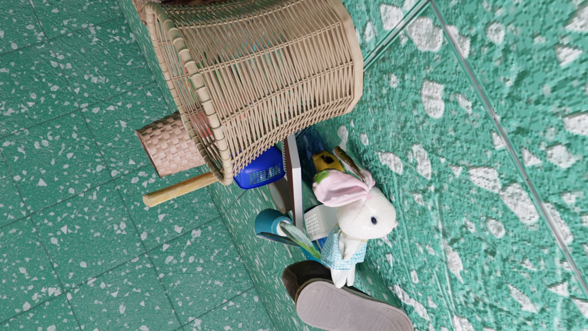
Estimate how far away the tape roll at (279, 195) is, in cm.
103.0
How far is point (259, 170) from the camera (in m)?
0.92
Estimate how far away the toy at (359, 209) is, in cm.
58.1
